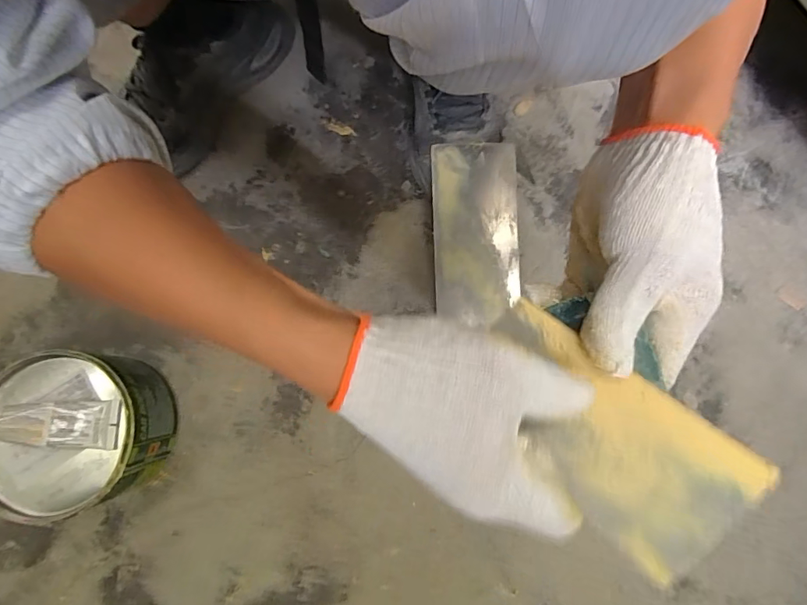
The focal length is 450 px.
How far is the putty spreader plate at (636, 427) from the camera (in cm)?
22.3
